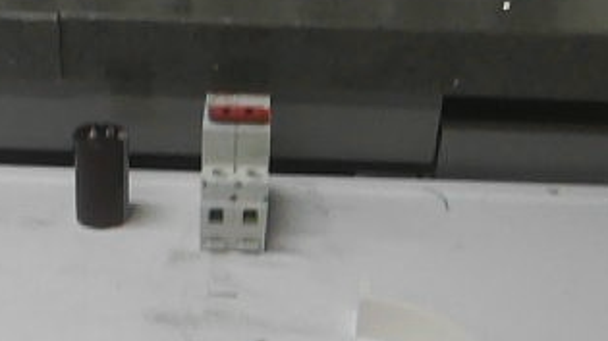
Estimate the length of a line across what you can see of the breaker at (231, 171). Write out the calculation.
True span ~ 3.4 cm
Opposite edges: (201, 171), (266, 173)
Span in the image = sqrt((266 - 201)**2 + (173 - 171)**2) = 65 px
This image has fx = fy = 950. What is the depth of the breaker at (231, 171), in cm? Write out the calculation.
Distance from the camera = focal length * true span / span in the image = 950 * 3.4 / 65 = 49.7 cm
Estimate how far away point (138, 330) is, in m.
0.443
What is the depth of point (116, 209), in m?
0.524
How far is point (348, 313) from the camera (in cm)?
46.1
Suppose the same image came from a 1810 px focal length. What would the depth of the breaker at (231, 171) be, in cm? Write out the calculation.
Distance from the camera = focal length * true span / span in the image = 1810 * 3.4 / 65 = 94.7 cm
